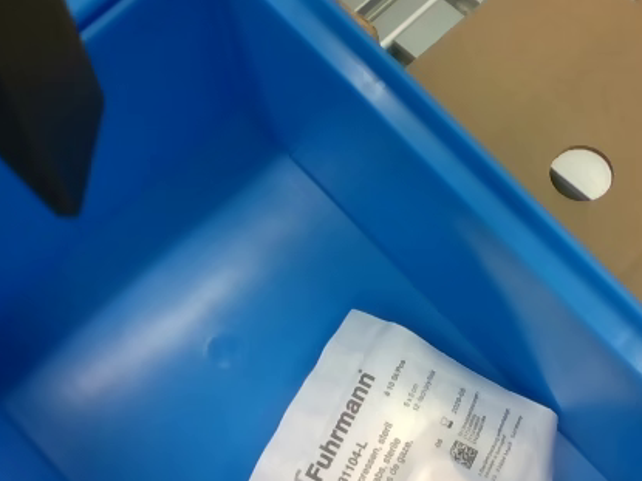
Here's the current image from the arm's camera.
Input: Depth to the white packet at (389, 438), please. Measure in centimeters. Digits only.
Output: 30.7
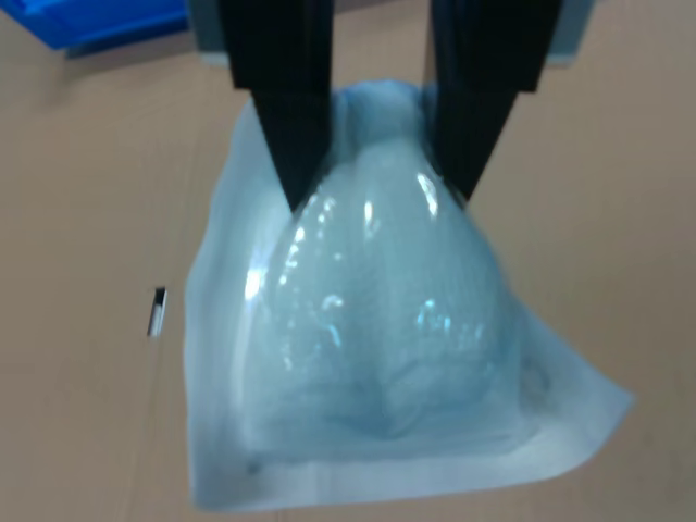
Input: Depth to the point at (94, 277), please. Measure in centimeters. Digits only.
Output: 39.1
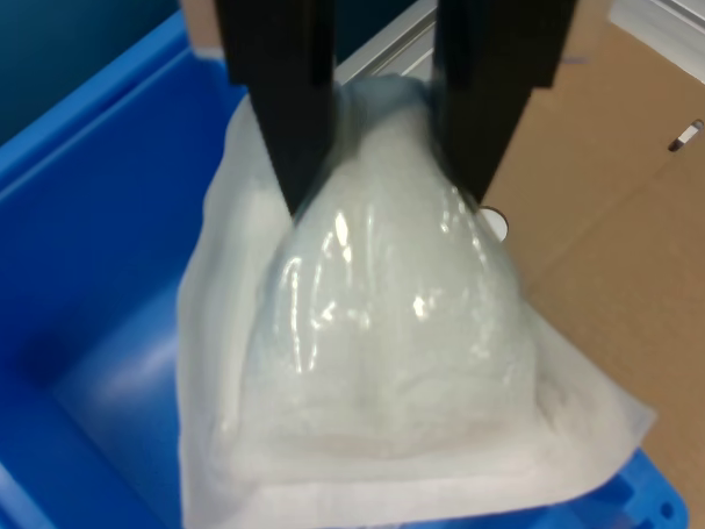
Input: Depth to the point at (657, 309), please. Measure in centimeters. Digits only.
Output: 35.9
